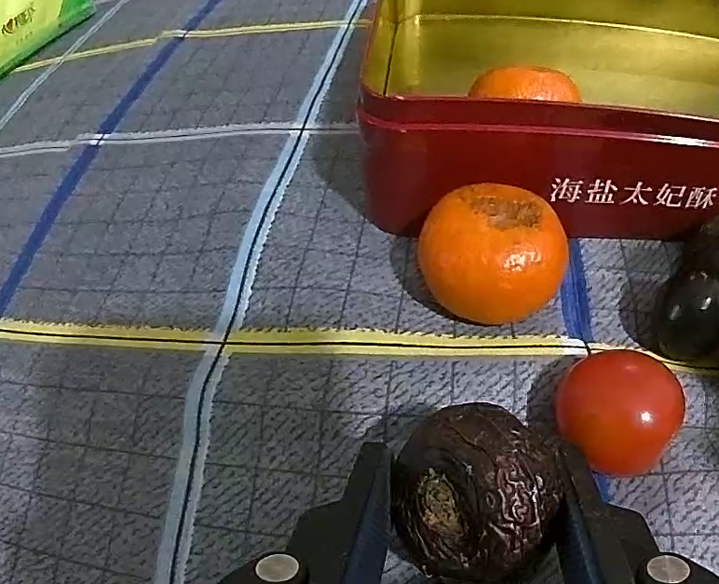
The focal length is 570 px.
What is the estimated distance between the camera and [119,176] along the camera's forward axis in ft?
0.76

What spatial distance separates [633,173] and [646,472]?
0.292 feet

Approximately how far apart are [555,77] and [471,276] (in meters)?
0.09

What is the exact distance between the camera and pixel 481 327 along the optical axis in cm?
16.1

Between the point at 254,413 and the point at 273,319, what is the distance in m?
0.03

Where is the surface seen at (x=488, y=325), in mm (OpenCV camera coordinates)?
(37, 10, 160)

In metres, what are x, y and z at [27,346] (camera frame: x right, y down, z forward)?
(-0.119, 0.017, 0.178)

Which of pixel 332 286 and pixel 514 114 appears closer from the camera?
pixel 514 114

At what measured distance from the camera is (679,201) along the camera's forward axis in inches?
6.38

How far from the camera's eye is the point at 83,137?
259 millimetres

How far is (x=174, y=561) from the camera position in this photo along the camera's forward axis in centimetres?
12.8

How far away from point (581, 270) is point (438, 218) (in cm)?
5.3

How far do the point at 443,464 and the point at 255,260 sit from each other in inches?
4.27

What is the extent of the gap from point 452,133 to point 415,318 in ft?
0.18

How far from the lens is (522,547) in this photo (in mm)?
91

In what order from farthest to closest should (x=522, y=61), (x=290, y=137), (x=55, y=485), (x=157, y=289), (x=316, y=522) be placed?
1. (x=522, y=61)
2. (x=290, y=137)
3. (x=157, y=289)
4. (x=55, y=485)
5. (x=316, y=522)

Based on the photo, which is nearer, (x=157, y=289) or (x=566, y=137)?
(x=566, y=137)

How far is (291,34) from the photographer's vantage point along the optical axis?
303mm

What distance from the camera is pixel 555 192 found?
0.17 meters

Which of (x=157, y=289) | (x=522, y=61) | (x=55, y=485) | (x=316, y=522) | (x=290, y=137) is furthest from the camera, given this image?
(x=522, y=61)

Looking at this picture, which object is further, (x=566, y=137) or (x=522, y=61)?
(x=522, y=61)

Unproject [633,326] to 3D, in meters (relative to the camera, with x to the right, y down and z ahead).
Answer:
(0.080, 0.010, 0.155)

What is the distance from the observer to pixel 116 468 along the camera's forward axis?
146mm
